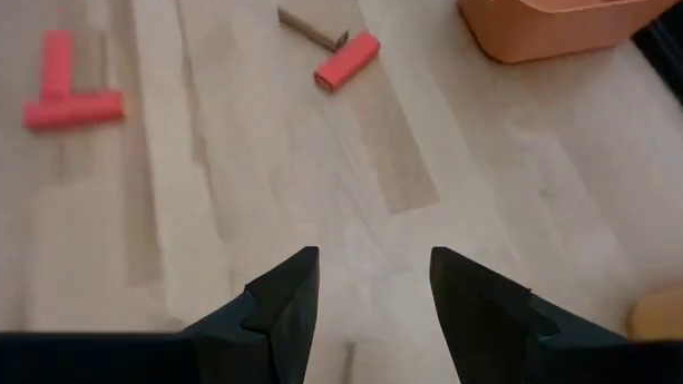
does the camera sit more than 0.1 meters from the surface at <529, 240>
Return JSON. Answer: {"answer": true}
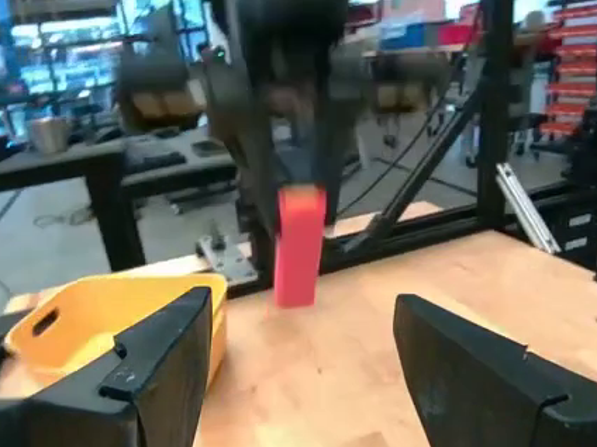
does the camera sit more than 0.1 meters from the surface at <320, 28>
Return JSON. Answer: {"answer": true}
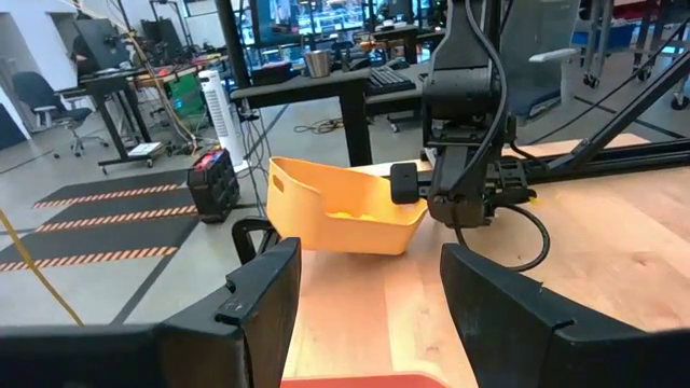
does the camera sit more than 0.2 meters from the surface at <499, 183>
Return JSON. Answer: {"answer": true}
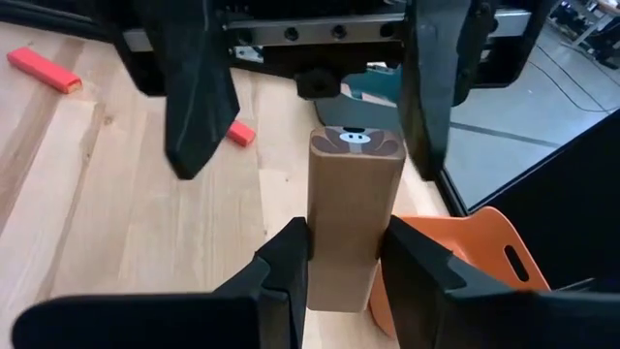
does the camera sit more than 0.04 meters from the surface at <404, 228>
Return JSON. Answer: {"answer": true}
